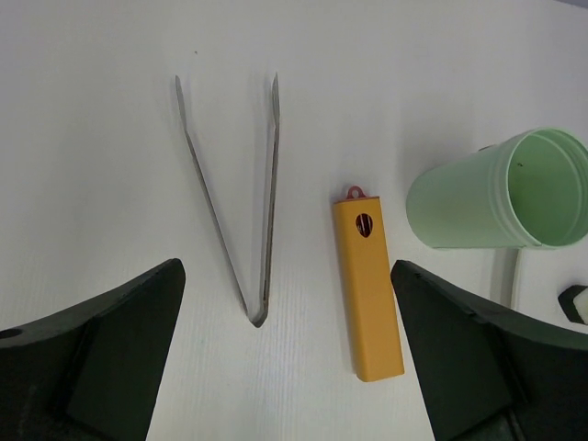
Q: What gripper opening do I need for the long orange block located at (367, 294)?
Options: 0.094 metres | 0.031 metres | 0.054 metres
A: 0.054 metres
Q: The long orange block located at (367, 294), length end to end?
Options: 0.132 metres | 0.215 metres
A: 0.215 metres
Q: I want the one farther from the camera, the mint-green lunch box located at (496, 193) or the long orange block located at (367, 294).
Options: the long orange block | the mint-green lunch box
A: the long orange block
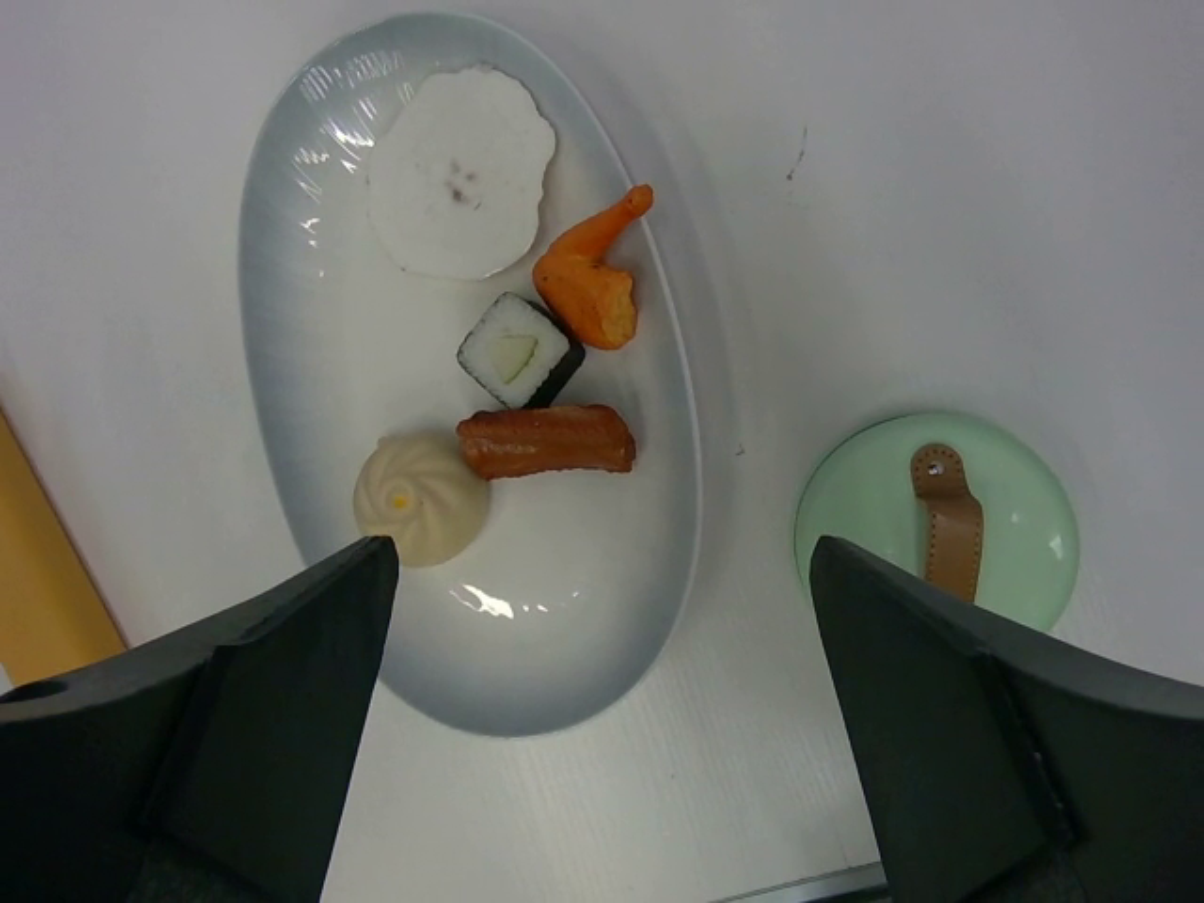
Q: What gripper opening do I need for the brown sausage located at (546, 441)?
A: 0.027 metres
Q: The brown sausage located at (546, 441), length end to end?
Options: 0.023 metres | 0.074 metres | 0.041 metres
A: 0.074 metres
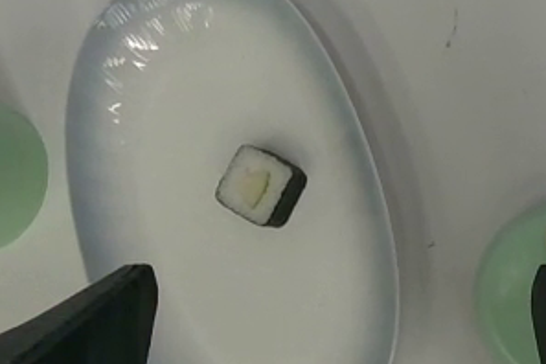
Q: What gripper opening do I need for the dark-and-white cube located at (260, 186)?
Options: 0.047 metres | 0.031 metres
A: 0.047 metres
